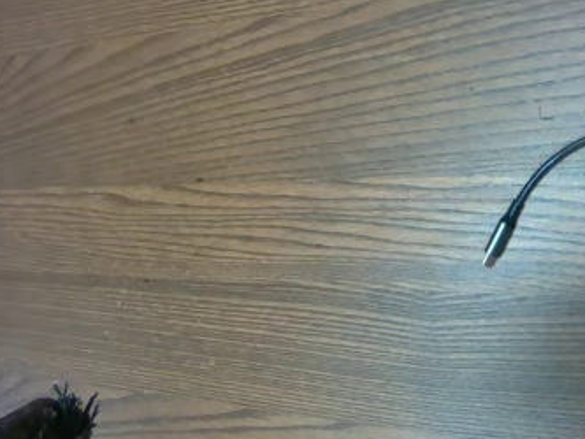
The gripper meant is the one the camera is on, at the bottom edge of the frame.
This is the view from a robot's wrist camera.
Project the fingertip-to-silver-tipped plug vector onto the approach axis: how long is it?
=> approximately 24.0 centimeters
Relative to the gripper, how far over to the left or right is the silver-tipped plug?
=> right by 8.1 centimeters
